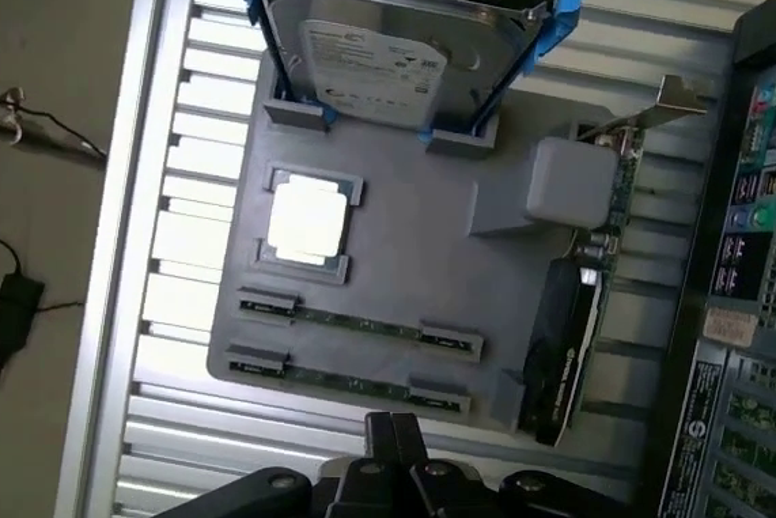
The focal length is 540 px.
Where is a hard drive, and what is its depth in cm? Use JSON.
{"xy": [398, 36], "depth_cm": 20.1}
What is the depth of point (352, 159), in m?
0.324
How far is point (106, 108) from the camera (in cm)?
118.9
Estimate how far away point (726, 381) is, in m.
0.308
